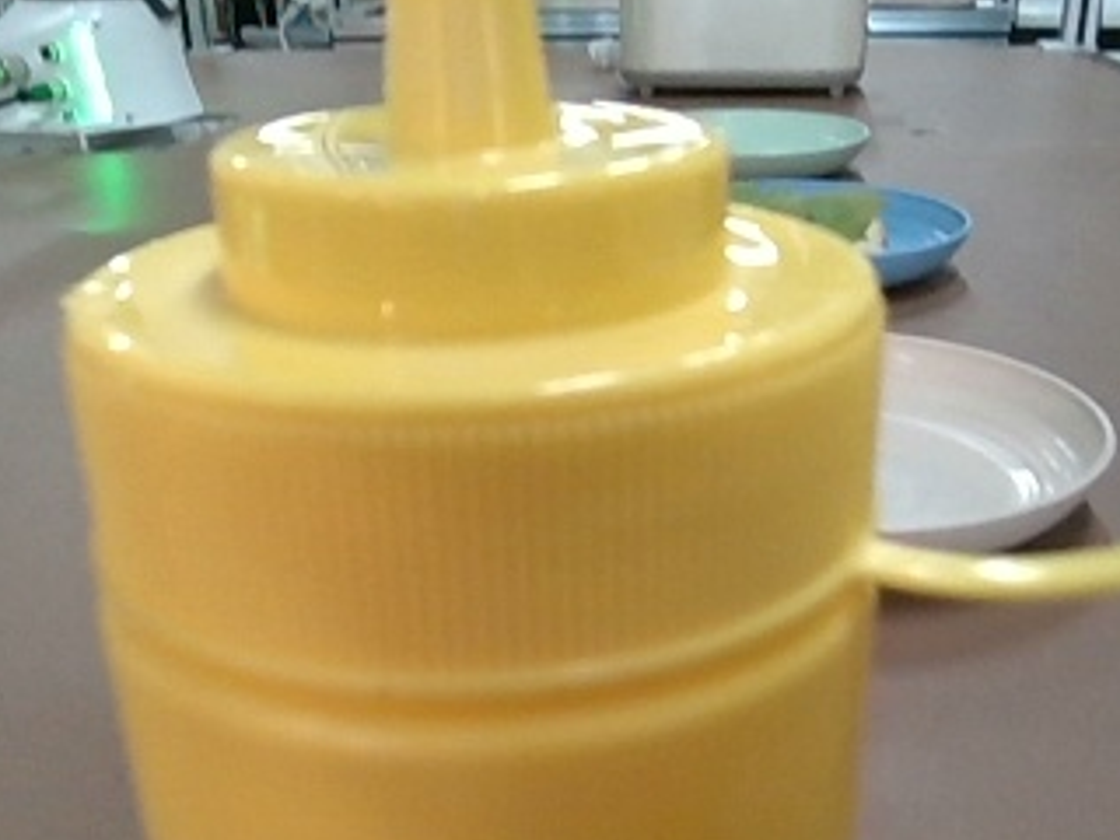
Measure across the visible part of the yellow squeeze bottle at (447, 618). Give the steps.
Physical span ≈ 6.6 cm
Opposite edges: (110, 657), (875, 569)
Apparent span = √((875 - 110)² + (657 - 569)²) = 770 px
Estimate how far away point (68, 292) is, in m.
0.72
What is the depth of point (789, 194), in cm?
75.2
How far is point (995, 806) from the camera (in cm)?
30.8
